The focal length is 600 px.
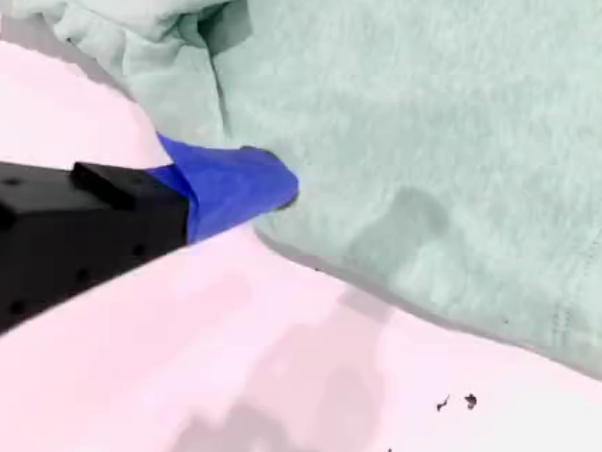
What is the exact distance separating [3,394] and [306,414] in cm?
10.3

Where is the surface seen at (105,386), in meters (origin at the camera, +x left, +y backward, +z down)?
(0.056, -0.186, 0.051)

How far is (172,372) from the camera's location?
177 mm

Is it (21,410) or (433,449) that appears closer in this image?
(433,449)

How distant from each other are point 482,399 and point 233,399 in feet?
0.215

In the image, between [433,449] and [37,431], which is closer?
[433,449]

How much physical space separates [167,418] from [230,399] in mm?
20

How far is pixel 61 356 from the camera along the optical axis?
196 mm

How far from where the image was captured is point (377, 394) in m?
0.149

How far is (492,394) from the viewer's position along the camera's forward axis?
13.7cm

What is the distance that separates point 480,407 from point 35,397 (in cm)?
13.3

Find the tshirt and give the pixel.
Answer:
(498, 84)

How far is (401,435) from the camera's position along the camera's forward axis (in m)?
0.144

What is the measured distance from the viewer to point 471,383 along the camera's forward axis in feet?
0.458

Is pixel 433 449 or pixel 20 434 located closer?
pixel 433 449

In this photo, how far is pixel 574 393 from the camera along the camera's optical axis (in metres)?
0.129

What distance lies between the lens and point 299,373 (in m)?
0.160

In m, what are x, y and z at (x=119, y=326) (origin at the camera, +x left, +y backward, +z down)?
(0.054, -0.190, 0.033)
